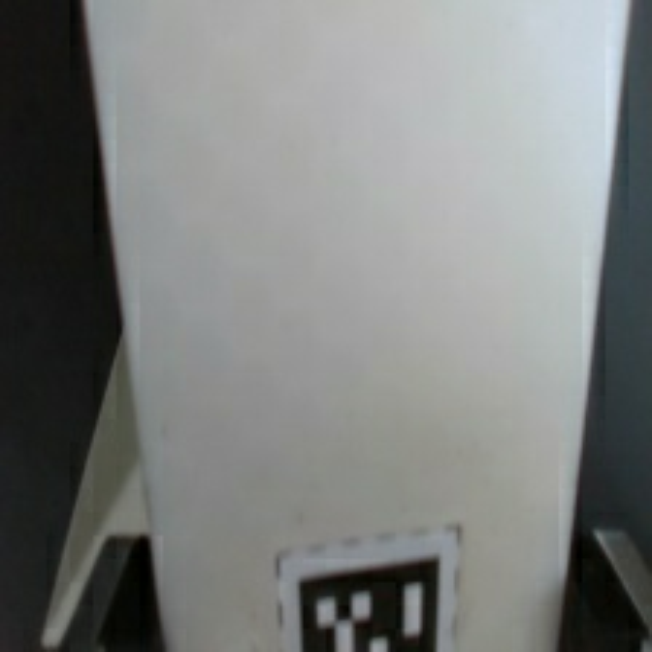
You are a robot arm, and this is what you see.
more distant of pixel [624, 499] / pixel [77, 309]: Pixel [624, 499]
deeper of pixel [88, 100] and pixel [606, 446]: Pixel [606, 446]
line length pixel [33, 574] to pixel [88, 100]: 14 cm
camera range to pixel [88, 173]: 21 cm
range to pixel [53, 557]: 24 cm
